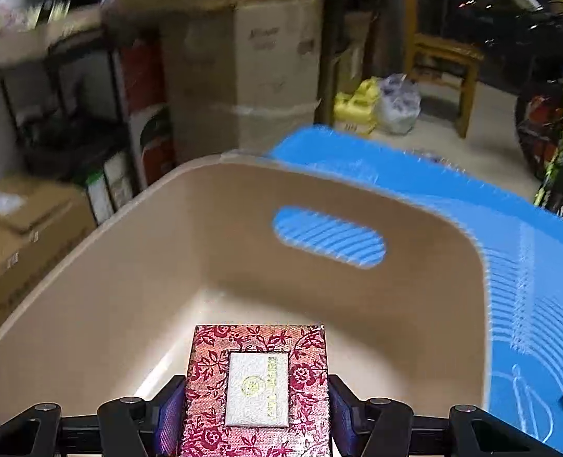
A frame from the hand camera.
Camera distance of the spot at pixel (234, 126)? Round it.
92 cm.
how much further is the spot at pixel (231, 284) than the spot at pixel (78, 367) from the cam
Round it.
12 cm.
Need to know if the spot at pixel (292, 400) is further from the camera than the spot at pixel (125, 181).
No.
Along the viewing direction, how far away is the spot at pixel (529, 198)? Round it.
135 cm.
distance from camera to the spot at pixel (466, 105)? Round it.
168 cm.
